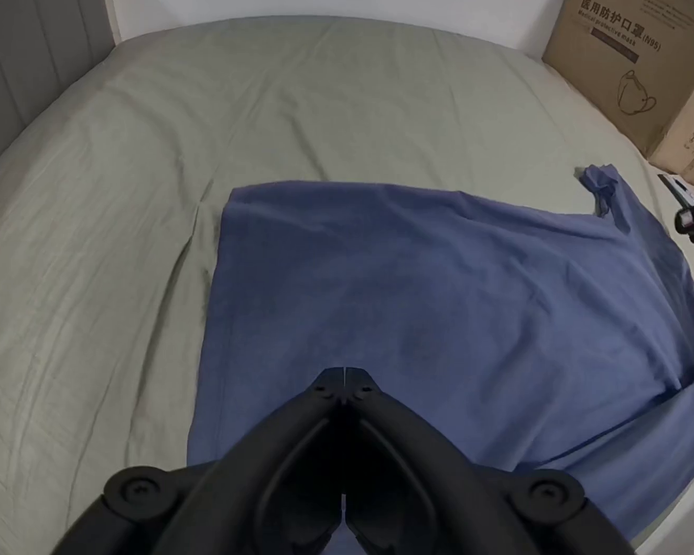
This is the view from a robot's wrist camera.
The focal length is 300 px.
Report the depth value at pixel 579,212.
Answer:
Its depth is about 0.289m.
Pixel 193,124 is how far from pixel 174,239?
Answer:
They're about 0.179m apart.
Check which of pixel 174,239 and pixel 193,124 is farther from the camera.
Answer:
That would be pixel 193,124.
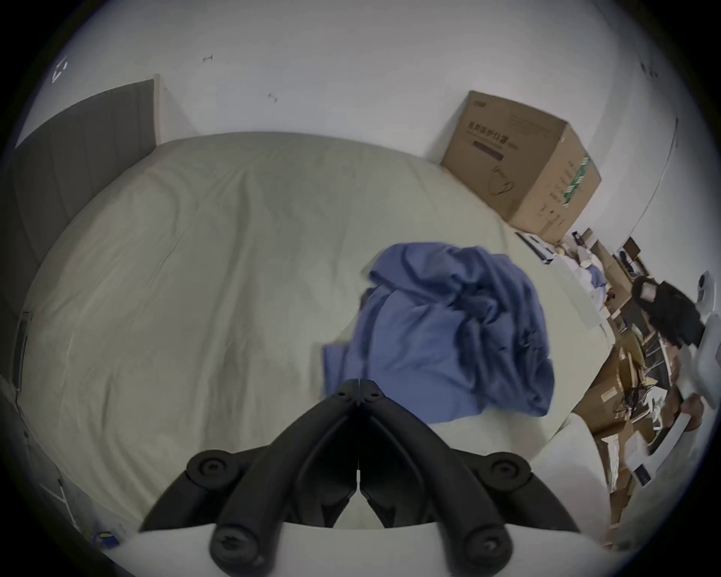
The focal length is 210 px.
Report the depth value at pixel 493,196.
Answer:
Its depth is about 0.723m.
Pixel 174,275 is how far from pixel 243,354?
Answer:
They're about 0.147m apart.
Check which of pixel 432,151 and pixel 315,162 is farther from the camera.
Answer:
That would be pixel 432,151.
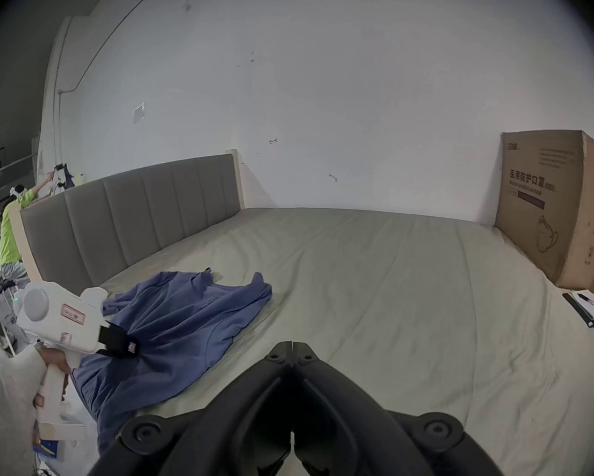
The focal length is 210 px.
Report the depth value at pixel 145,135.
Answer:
Its depth is about 1.487m.
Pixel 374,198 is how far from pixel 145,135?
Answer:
They're about 1.995m apart.
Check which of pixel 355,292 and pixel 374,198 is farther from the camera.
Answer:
That would be pixel 374,198.
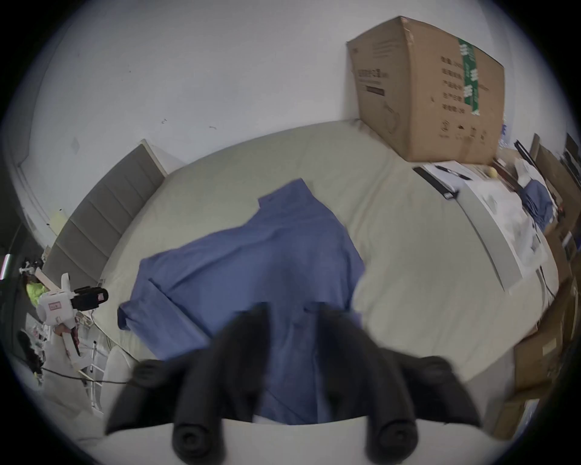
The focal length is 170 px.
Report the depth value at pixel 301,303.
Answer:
Its depth is about 0.272m.
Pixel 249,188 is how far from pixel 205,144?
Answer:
They're about 0.795m apart.
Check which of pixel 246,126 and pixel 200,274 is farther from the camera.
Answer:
That would be pixel 246,126.
